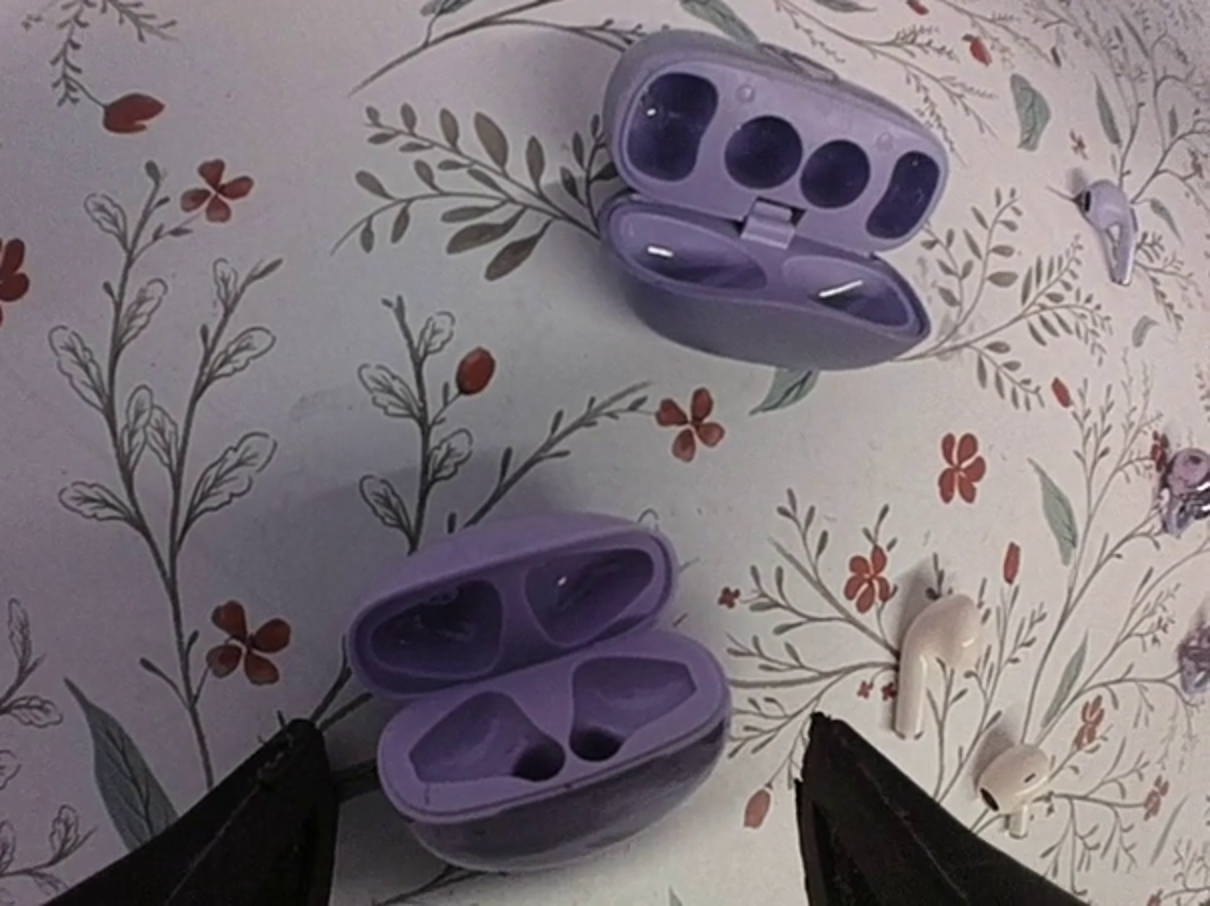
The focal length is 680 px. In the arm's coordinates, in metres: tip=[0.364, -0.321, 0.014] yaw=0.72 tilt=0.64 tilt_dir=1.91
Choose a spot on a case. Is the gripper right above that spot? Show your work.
Case: at (559, 721)
Spot straight below the gripper: (566, 761)
Gap right in the picture ~ -0.005 m
Gap up in the picture ~ 0.011 m
Picture right, in the arm's axes = (cos(yaw), sin(yaw)) = (cos(0.72), sin(0.72)) = (0.752, 0.659)
Picture up, in the arm's axes = (-sin(yaw), cos(yaw)) = (-0.659, 0.752)
Move = gap right * picture right + gap up * picture up = -0.005 * (0.752, 0.659) + 0.011 * (-0.659, 0.752) = (-0.011, 0.005) m
New position = tip + move = (0.364, -0.321) + (-0.011, 0.005) = (0.353, -0.316) m
Length of the move = sqrt((-0.011)**2 + 0.005**2) = 0.012 m
Lined up (within 0.02 m)? 0.012 < 0.02, so yes
